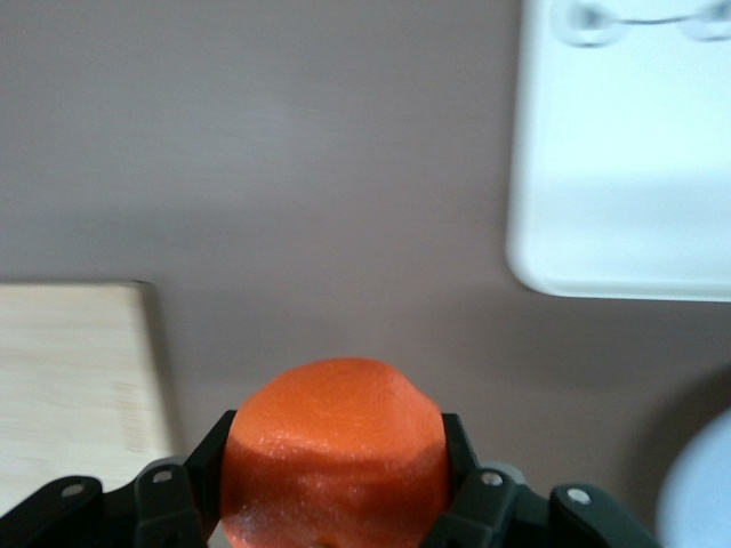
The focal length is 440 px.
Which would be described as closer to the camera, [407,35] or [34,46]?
[407,35]

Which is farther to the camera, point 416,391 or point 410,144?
point 410,144

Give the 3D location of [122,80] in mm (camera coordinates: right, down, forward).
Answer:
(-178, -144, 318)

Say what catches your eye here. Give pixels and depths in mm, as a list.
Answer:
- orange (338, 457): 120 mm

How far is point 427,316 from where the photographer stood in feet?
1.074

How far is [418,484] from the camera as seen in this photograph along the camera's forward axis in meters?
0.120

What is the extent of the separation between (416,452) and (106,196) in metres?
0.329

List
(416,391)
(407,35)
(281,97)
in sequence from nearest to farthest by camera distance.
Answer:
(416,391)
(407,35)
(281,97)

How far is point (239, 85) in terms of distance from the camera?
1.005 ft

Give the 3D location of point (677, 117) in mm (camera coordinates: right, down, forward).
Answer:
(189, -99, 268)

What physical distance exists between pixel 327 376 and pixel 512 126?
0.220 meters

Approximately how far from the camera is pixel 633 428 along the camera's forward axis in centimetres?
32.5

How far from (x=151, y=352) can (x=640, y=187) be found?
386mm

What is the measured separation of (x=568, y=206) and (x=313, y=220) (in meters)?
0.175

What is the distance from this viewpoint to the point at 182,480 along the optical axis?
110mm

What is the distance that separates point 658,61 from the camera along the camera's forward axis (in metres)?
0.263

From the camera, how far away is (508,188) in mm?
296

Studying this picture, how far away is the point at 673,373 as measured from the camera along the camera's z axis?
310 mm
